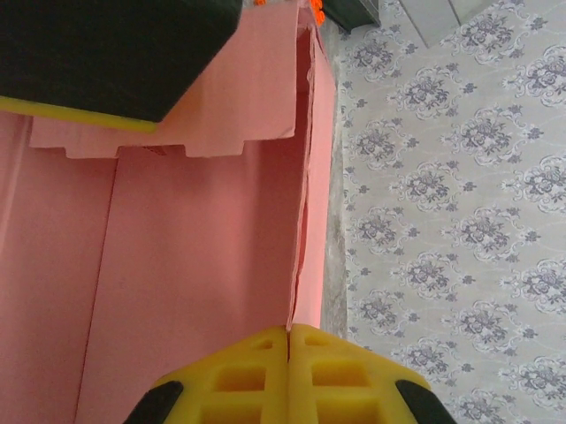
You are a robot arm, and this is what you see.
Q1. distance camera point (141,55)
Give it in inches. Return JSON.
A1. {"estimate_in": 2.6}

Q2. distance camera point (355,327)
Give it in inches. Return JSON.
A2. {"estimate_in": 19.8}

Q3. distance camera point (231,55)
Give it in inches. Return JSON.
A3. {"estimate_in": 3.6}

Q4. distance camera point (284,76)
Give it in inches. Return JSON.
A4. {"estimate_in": 3.4}

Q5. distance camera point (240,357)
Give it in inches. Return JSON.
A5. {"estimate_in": 2.9}

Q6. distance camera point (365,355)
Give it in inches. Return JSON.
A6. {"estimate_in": 2.9}

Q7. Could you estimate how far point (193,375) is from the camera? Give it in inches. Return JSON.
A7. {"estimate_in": 2.6}

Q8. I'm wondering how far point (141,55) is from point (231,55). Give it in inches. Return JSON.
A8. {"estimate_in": 1.2}

